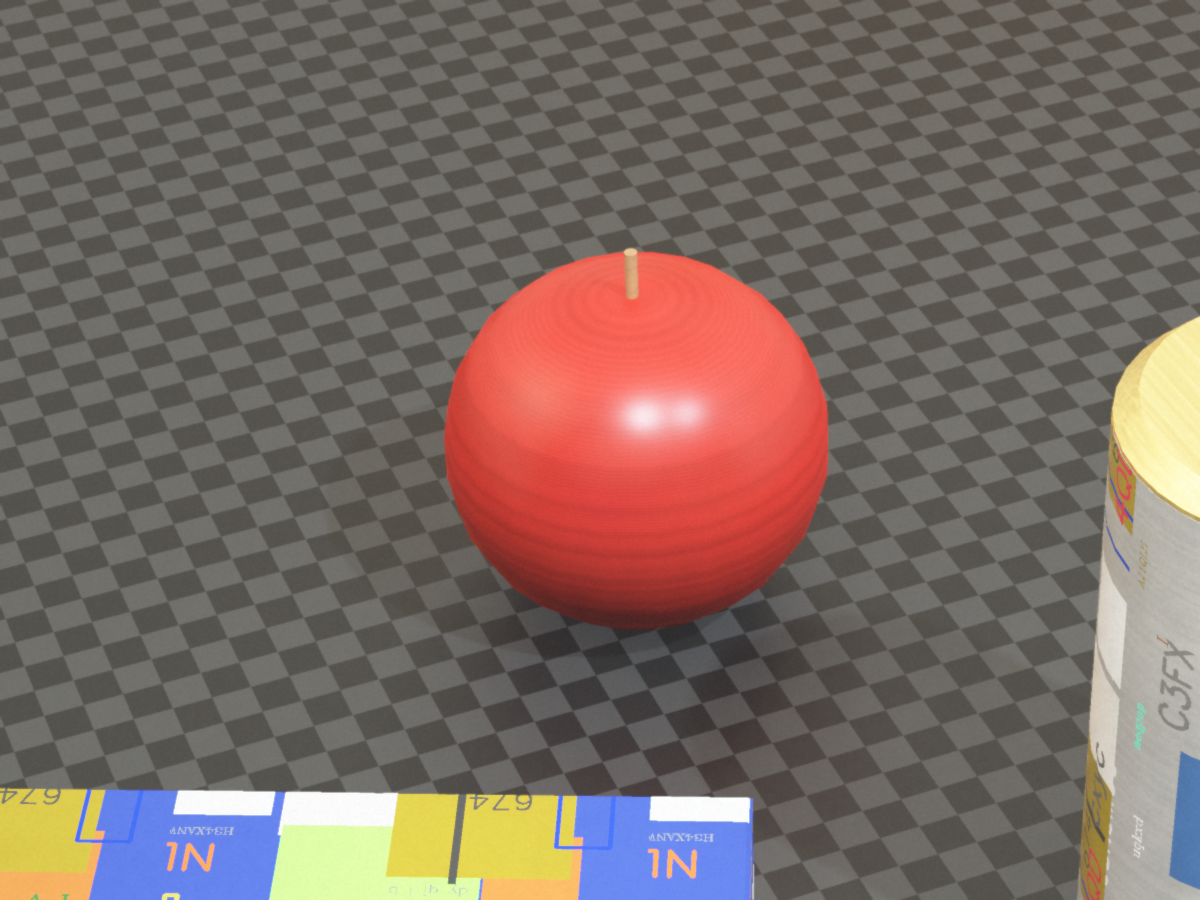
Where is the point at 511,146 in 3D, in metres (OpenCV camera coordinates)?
(-0.022, -0.074, 0.854)

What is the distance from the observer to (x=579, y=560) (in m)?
0.67

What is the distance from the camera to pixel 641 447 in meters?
0.66

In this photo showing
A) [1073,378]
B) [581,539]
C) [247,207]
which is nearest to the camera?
[581,539]

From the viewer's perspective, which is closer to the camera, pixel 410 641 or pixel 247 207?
pixel 410 641

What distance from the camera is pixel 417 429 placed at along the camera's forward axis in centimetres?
76.5

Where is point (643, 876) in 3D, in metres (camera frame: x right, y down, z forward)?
(0.006, 0.063, 0.514)

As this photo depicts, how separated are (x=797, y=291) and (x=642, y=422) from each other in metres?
0.15

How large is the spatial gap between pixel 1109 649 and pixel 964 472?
0.544 ft

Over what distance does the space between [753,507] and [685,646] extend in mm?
45

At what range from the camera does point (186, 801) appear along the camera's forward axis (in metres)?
0.53

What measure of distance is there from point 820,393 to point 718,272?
0.103 ft

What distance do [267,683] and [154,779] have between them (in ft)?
0.11

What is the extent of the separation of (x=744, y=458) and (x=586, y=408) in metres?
0.03

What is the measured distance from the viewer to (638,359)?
0.67m

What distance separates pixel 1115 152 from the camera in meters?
0.84

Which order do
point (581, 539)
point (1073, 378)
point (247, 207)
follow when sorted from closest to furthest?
point (581, 539) → point (1073, 378) → point (247, 207)

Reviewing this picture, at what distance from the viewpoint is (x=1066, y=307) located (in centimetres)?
79.3

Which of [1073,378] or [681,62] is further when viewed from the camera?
[681,62]

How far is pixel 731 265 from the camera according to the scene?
811 millimetres

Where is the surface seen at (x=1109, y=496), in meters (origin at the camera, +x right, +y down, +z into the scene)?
(0.083, 0.008, 0.571)

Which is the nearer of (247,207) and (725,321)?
(725,321)

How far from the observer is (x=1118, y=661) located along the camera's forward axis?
0.58 m
